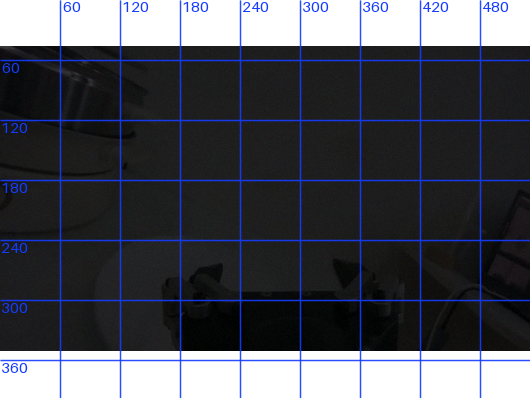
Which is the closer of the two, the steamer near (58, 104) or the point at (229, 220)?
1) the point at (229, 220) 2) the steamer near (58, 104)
2
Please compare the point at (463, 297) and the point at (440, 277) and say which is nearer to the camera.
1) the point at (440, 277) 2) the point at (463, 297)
2
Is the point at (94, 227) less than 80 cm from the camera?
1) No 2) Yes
2
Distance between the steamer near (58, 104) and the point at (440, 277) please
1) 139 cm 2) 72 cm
2
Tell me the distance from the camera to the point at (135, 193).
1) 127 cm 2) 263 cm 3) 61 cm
3
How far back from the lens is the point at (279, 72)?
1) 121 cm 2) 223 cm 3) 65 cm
3
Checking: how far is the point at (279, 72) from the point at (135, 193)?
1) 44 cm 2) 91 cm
1
